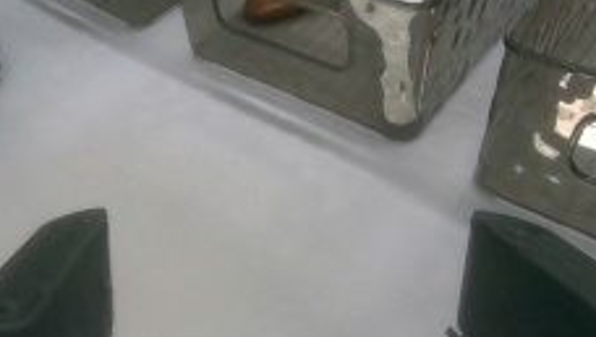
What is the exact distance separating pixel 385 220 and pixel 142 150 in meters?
0.13

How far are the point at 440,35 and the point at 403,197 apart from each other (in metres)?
0.07

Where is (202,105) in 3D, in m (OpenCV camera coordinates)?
(-0.054, -0.035, 0.319)

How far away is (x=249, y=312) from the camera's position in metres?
0.23

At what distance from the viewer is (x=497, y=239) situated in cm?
9.2

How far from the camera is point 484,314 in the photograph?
9.5 cm

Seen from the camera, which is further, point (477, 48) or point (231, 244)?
point (477, 48)

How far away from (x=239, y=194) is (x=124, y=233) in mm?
58

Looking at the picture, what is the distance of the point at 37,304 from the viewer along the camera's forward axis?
64 millimetres

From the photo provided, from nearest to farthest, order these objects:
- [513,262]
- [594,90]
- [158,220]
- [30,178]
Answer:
[513,262], [594,90], [158,220], [30,178]

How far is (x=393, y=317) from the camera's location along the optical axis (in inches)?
8.97

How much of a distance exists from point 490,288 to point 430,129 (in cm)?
21.0

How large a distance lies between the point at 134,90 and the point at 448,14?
180mm

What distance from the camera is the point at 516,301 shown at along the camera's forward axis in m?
0.09

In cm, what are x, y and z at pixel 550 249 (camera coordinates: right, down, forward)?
(3.7, 1.2, 8.8)

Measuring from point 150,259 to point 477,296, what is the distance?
0.600 feet

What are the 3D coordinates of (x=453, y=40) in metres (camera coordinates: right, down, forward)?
(0.070, -0.058, 0.273)

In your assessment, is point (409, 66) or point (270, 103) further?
point (270, 103)

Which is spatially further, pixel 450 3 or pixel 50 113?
pixel 50 113

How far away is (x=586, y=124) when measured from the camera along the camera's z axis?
0.705ft

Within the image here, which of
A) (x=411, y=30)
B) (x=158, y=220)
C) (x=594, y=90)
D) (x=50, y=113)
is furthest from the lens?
(x=50, y=113)

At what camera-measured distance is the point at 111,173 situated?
0.944 ft

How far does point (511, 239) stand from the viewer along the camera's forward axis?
9.0 cm
